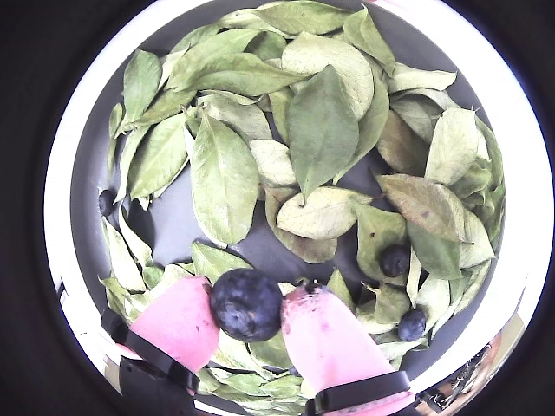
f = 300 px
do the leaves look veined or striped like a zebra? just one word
veined
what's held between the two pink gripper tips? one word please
blueberry
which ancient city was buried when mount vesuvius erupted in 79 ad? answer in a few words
pompeii
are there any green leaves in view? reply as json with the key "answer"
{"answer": "yes"}
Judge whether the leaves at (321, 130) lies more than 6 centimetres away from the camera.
yes
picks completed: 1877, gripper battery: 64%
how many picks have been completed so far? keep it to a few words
1877 picks
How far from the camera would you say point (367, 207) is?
13.8 centimetres
